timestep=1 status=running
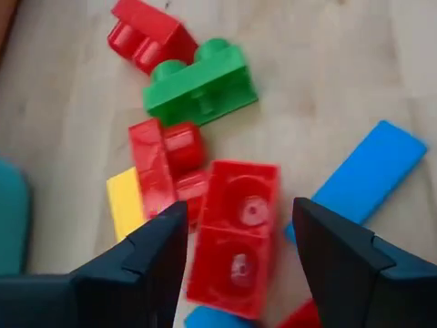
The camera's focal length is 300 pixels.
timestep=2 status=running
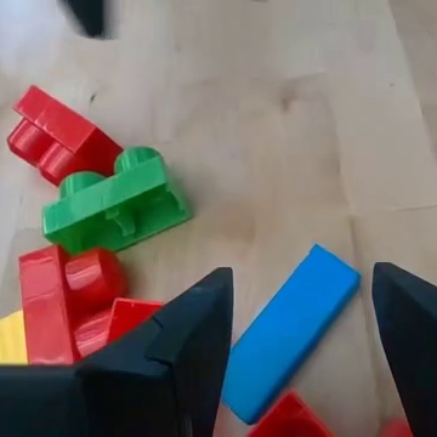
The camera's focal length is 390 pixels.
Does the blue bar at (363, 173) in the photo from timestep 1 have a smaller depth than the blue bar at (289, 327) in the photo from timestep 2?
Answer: Yep
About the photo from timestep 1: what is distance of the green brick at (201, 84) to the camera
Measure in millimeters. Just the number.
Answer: 163
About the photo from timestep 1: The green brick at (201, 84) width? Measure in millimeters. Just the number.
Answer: 37
